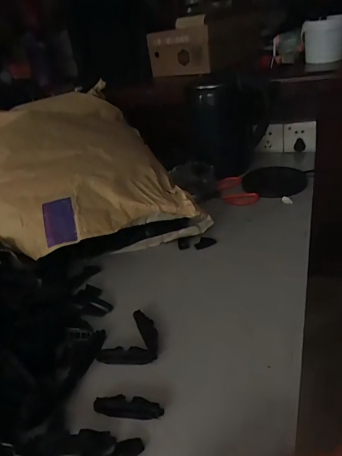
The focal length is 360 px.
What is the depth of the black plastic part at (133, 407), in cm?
41.2
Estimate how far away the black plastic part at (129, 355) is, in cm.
48.1
